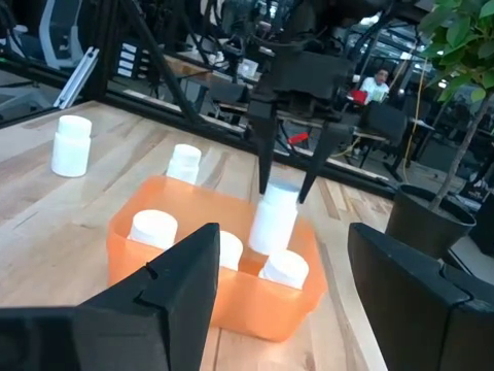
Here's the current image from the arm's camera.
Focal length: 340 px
- how long is the thing, the bottle at 71,148
A) 0.156 meters
B) 0.077 meters
- B)
- Depth check: which is nearer the camera, the orange basket or the bottle at 71,148?
A) the orange basket
B) the bottle
- A)
